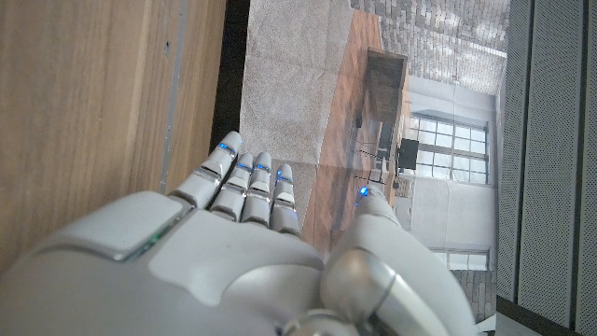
1. I'd like the distance from the camera to pixel (521,23). [mm] Format: JSON
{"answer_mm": 1142}
2. Camera-wise, pixel (510,286) or pixel (467,219), which is closer? Format: JSON
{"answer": "pixel (467,219)"}
3. How much more distant from the viewpoint is pixel (445,213) than pixel (72,130) (mm)? Format: JSON
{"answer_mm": 470}
4. Give the depth of pixel (534,98) relative to the camera. [mm] Format: JSON
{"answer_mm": 1076}
